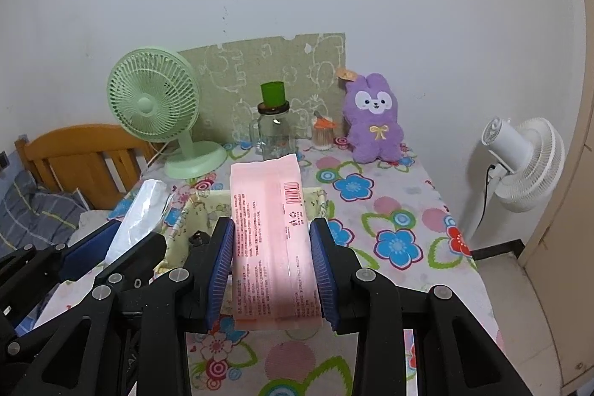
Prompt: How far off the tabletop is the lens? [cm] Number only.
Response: 31.5

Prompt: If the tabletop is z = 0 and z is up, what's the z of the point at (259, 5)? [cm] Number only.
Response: 36.7

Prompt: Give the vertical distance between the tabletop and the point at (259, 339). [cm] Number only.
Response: 0.0

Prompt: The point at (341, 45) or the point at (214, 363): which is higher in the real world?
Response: point at (341, 45)

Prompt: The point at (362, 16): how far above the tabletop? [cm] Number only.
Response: 32.2

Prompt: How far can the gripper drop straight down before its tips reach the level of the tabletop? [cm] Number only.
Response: 22.0

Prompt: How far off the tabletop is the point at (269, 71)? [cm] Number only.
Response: 19.1

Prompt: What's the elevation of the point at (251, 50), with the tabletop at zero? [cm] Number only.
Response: 25.2

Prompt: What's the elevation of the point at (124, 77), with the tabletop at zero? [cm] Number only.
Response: 27.3

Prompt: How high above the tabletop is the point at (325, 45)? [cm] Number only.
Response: 24.9

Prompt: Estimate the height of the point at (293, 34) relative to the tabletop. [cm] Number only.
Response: 28.1

